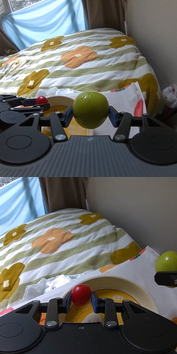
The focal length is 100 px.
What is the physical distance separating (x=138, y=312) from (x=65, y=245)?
0.57 metres

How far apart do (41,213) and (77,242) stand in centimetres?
92.8

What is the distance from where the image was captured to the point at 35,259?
50.7 centimetres

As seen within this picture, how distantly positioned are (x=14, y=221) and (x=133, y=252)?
1.34 meters

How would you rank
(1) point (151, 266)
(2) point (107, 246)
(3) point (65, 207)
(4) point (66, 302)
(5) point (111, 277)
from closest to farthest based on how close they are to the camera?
(4) point (66, 302)
(5) point (111, 277)
(1) point (151, 266)
(2) point (107, 246)
(3) point (65, 207)

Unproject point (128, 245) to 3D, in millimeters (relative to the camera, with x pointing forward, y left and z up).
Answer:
(540, -227, 118)

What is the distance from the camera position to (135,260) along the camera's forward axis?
26.6 cm

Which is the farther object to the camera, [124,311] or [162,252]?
[162,252]

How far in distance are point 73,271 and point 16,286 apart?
0.30 meters

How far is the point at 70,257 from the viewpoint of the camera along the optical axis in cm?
52.4

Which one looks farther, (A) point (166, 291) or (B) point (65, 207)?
(B) point (65, 207)

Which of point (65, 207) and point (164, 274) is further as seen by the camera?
point (65, 207)

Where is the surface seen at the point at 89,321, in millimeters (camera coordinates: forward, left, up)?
(163, -3, -100)

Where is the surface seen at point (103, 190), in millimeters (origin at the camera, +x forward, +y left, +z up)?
(772, -160, 727)

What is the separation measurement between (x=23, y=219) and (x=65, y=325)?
1.40 m

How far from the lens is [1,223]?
83.2 centimetres

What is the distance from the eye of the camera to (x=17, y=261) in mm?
506

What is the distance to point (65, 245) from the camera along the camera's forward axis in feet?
1.93

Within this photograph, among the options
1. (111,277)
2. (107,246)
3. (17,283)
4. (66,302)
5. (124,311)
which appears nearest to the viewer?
(124,311)

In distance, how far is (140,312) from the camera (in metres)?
0.08

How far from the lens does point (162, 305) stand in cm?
17.6

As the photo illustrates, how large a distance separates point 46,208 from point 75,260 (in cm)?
98.3

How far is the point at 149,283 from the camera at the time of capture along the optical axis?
216 mm
